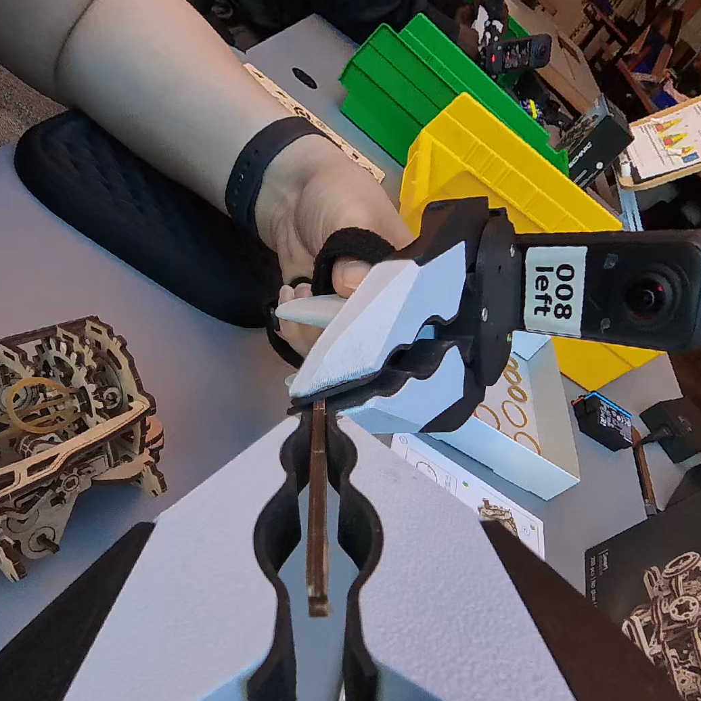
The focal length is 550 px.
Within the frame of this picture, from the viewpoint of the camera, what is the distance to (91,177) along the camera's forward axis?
34.5cm

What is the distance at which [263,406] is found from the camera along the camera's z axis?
1.066ft

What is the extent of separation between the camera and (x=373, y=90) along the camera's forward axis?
2.365ft

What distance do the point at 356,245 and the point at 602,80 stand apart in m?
6.209

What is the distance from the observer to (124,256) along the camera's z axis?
13.42 inches

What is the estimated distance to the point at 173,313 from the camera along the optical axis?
335 millimetres

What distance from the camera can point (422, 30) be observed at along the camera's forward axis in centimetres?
86.1

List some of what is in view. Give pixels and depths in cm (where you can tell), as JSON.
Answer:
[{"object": "yellow bin", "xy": [507, 180]}, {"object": "small white box", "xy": [521, 447]}, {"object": "thin wooden strip", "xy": [317, 524], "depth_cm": 11.7}, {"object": "green bin", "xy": [436, 74]}]

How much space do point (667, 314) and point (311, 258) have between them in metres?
0.163

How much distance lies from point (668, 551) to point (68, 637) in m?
0.382

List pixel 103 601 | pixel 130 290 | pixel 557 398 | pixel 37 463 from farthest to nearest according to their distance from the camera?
1. pixel 557 398
2. pixel 130 290
3. pixel 37 463
4. pixel 103 601

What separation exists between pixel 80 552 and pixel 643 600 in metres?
0.333

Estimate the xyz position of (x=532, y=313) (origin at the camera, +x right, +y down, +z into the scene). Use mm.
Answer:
(86, -14, 276)

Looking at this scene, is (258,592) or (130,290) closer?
(258,592)

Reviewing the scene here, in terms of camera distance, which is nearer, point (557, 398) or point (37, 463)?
point (37, 463)

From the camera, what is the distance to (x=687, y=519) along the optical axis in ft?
1.148

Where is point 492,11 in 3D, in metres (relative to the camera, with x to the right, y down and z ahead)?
(0.246, -0.577, 1.131)

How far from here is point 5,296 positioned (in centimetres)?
27.7
